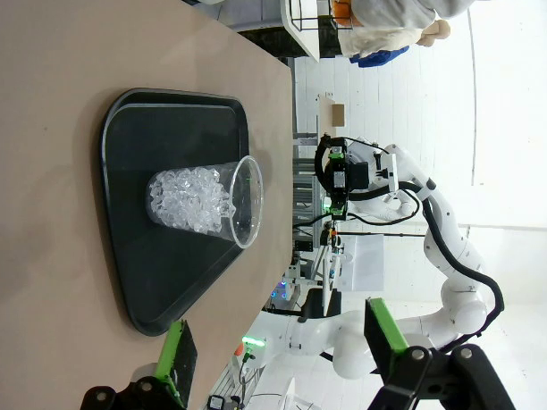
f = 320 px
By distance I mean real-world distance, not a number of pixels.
Pixel (192, 79) and pixel (538, 155) sit about 12.3 ft from each other.
From where the picture was taken, pixel (110, 165) is about 0.9 ft away.
Pixel (457, 82) and pixel (110, 165) are 11.8 ft apart.
The depth of pixel (457, 82) is 9.4 ft.
From the viewpoint of this photo, pixel (132, 155) is 1.0 ft away.
The range from the camera to pixel (543, 99) is 8.1 ft.
The depth of pixel (337, 261) minus the depth of pixel (192, 79) comes out to 6.4 ft.
As far as I can tell, pixel (538, 155) is 8.7 ft from the camera.
